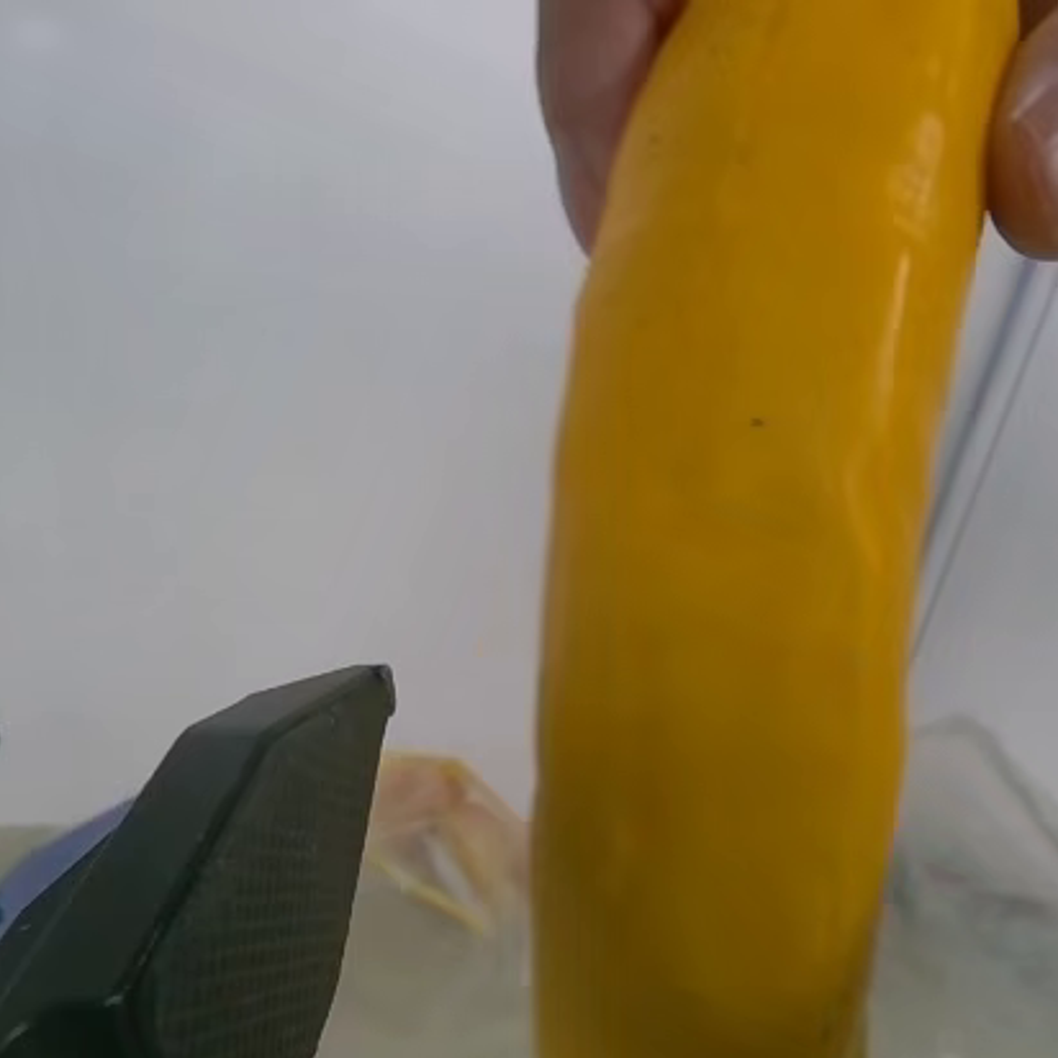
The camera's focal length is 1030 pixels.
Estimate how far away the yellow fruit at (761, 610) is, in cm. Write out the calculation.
True size ~ 3.3 cm
Edges: (547, 579), (911, 632)
Size in the image = sqrt((911 - 547)**2 + (632 - 579)**2) = 368 px
Distance = focal length * true size / size in the image = 1030 * 3.3 / 368 = 9.2 cm
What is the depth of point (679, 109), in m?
0.091
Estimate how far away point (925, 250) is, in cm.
8.7
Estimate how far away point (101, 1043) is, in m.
0.056
